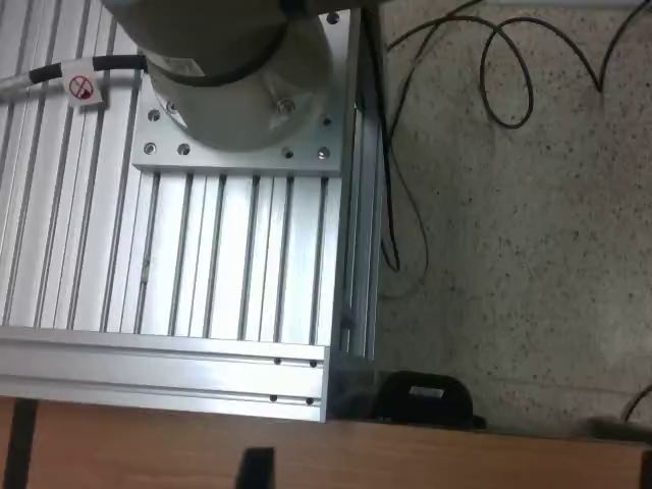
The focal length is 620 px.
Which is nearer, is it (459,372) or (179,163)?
(179,163)

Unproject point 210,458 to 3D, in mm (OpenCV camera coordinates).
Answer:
(-102, 189, 557)

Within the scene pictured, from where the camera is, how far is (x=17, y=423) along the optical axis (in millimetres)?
590

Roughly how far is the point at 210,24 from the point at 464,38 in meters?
1.149

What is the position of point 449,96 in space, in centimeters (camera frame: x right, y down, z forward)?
(27.6, -33.3, 138.3)

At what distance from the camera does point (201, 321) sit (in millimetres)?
526

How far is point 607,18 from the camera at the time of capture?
1369mm

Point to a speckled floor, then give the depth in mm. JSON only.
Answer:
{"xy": [509, 256], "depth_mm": 1287}

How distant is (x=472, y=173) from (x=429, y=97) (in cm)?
20.2

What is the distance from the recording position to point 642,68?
133.7cm

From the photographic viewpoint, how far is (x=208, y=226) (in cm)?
54.2

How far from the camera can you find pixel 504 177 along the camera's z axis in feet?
4.344

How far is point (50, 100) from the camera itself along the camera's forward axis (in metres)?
0.589

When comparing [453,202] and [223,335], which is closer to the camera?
[223,335]

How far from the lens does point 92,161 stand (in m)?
0.567

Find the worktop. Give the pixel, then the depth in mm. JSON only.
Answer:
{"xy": [154, 452], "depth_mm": 564}

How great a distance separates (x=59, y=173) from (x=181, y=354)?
20.5 cm

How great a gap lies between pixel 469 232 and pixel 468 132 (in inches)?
8.82

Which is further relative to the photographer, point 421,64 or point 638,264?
point 421,64

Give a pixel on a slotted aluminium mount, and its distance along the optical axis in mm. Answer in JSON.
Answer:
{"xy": [174, 265], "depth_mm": 539}
